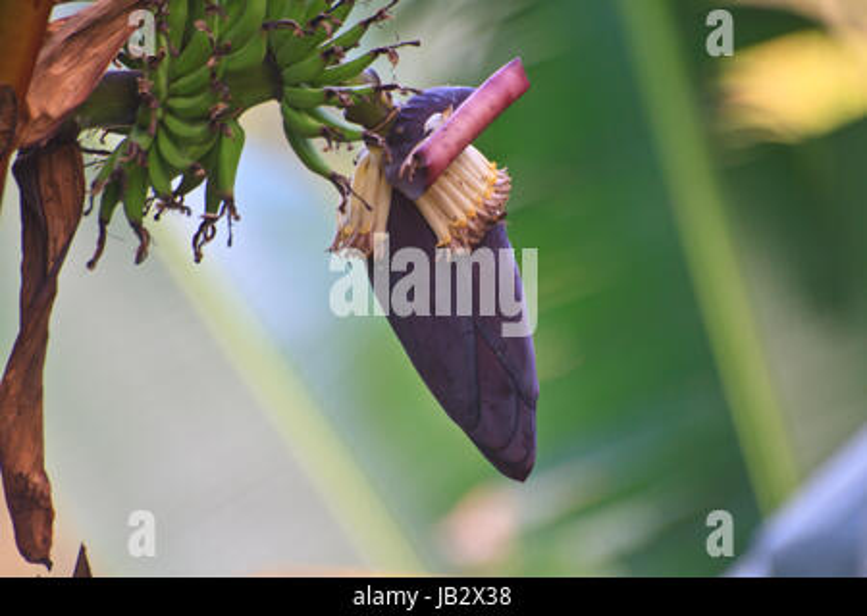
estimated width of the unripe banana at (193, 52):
2cm.
